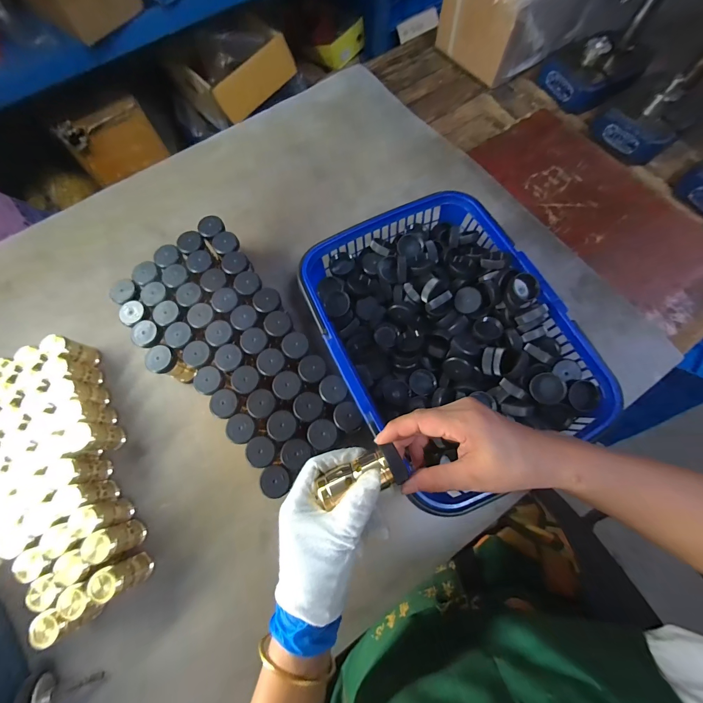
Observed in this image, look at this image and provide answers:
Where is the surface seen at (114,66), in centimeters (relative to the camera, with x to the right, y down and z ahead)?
(-63.9, -76.8, 84.8)

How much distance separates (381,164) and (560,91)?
1.292 feet

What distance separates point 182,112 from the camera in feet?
3.542

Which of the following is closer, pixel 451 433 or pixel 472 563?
pixel 451 433

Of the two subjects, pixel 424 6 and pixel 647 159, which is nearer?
pixel 647 159

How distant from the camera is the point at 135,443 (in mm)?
426

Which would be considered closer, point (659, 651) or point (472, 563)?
point (659, 651)

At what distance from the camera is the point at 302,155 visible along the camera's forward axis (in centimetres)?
54.7

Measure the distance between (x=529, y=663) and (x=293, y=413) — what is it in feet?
0.907

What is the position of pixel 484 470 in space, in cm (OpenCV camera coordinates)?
(9.9, 8.9, 23.4)

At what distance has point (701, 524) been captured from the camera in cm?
23.4

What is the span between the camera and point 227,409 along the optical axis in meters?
0.361

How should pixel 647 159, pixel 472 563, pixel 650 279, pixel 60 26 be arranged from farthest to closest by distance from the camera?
pixel 60 26
pixel 647 159
pixel 650 279
pixel 472 563

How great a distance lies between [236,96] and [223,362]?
3.550ft

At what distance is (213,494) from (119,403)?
0.189m

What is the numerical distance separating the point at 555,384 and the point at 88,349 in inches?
23.80

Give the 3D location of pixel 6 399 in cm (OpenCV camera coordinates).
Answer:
(-42.4, 5.9, 38.7)

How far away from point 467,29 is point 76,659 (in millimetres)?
1112

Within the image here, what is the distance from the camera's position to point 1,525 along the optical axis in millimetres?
345

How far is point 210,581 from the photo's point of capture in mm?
379

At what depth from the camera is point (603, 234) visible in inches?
19.73

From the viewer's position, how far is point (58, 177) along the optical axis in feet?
3.441

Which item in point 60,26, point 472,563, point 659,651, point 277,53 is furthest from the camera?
point 277,53
